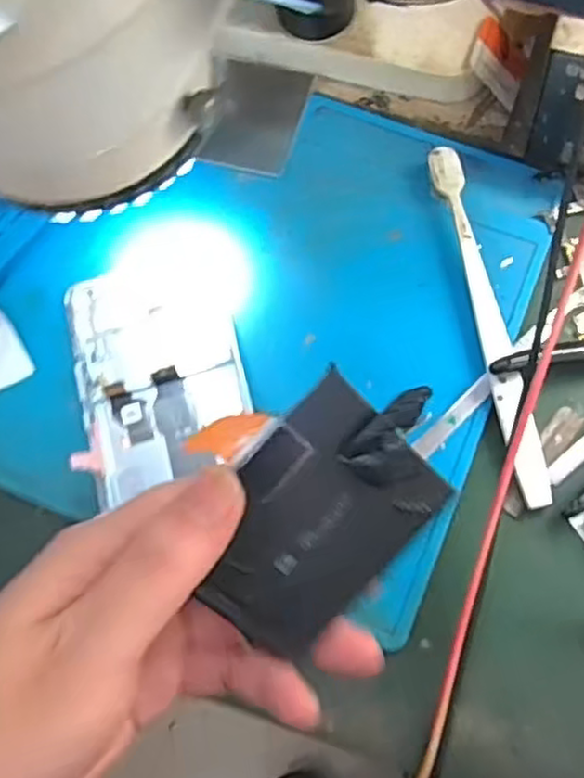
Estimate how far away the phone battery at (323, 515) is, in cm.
22.4
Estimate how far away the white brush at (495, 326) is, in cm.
34.7
